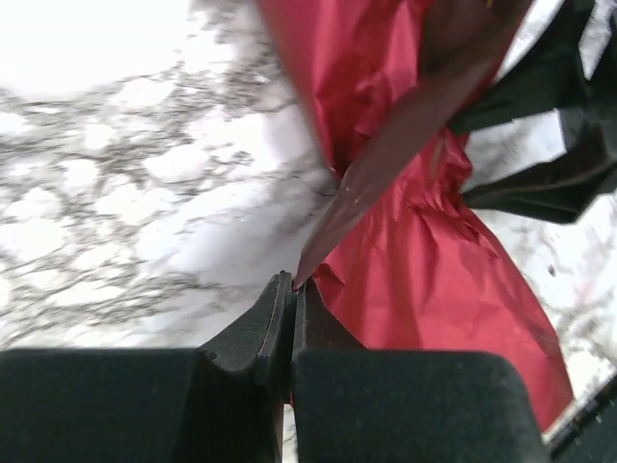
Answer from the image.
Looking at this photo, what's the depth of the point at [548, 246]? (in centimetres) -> 36.3 centimetres or so.
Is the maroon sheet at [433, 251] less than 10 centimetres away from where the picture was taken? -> no
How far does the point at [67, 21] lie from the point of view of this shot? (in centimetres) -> I'd say 22.3 centimetres.
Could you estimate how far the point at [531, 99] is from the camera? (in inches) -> Looks like 10.7 inches.
